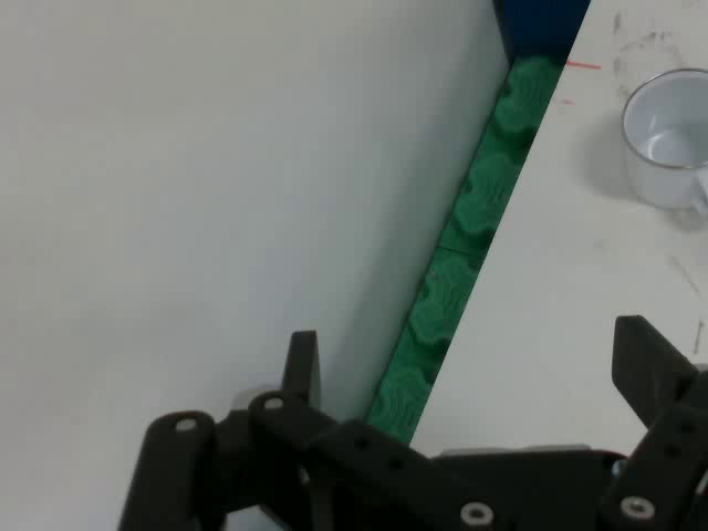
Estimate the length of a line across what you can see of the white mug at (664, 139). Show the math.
Physical size ≈ 10.5 cm
Endpoints: (664, 72), (664, 207)
Size in pixels = 207 − 72 = 135 px
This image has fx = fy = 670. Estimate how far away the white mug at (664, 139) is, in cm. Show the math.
Depth = focal length × physical size / size in pixels = 670 × 10.5 / 135 = 52.1 cm
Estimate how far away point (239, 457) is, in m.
0.13
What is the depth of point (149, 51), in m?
0.41
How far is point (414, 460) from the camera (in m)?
0.11
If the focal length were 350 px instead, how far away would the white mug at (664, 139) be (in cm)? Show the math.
Depth = focal length × physical size / size in pixels = 350 × 10.5 / 135 = 27.2 cm
